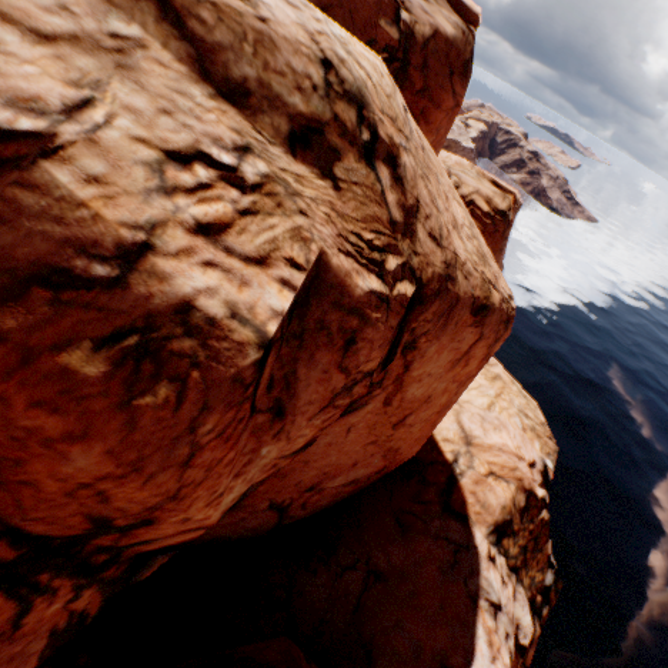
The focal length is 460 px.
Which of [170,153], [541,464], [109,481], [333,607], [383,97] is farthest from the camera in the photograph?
[541,464]

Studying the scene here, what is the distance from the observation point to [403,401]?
39.5 ft

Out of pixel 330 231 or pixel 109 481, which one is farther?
pixel 330 231

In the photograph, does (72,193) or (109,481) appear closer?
(72,193)

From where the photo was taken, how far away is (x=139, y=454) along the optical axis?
4810mm

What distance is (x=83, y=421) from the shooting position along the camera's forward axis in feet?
14.4

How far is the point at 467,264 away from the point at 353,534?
9.75 m

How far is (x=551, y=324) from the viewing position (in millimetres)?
65993

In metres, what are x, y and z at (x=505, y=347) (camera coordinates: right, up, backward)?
(21.67, -1.55, -55.92)

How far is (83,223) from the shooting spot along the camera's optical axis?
4.41m

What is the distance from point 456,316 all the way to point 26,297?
8875mm

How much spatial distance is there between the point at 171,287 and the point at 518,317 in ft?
213

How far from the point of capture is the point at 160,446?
16.2 feet

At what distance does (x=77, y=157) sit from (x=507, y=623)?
17.3 meters

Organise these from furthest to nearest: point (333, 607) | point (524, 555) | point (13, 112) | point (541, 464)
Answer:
1. point (541, 464)
2. point (524, 555)
3. point (333, 607)
4. point (13, 112)

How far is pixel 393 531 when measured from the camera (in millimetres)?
15959

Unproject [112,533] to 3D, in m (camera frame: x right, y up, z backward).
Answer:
(-2.67, -2.39, -6.09)

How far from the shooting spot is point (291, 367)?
21.8ft

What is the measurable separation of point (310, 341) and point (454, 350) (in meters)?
6.54

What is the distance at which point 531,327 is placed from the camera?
62664 millimetres

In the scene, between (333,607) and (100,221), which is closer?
(100,221)

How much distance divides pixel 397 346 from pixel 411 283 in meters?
1.37

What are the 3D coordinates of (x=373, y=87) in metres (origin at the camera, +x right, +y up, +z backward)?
(0.78, 4.86, -8.53)
